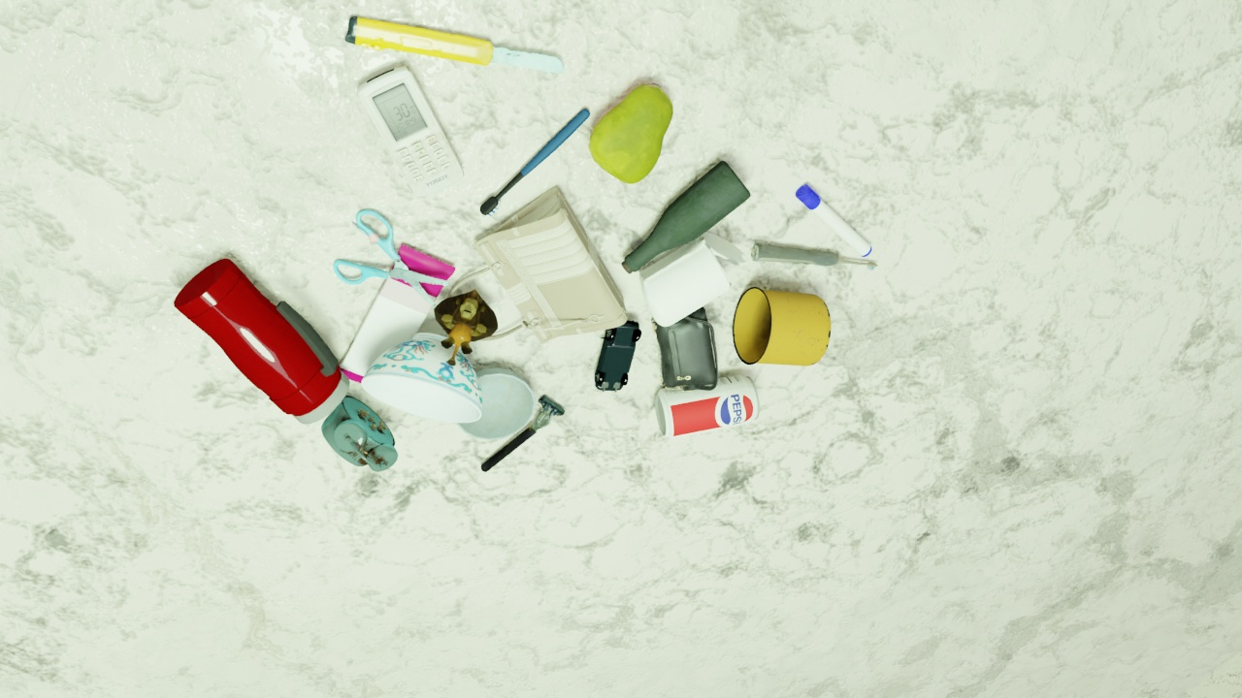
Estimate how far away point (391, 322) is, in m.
1.063
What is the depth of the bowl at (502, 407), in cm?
115.5
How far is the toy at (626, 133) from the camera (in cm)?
99.0
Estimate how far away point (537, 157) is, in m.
0.994
